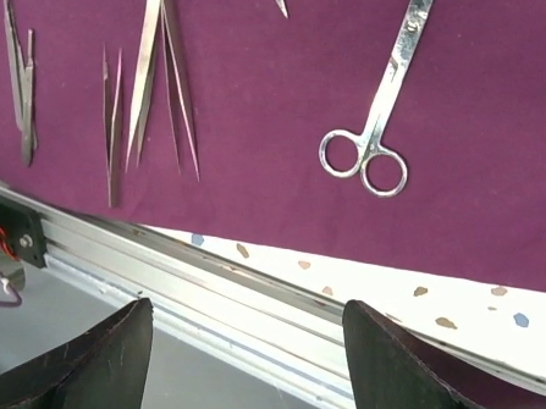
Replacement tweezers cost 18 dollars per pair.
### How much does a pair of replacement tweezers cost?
A pair of replacement tweezers costs 18 dollars.

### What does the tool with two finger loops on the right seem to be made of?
It seems to be made of shiny metal.

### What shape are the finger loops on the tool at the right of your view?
Rounded rings

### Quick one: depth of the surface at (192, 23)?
Approximately 29.9 centimetres.

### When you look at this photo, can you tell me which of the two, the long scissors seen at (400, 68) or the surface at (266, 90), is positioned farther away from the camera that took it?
The surface at (266, 90).

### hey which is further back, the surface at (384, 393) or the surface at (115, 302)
The surface at (115, 302).

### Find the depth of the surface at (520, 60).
Approximately 21.9 centimetres.

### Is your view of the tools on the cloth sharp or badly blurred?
Fairly sharp

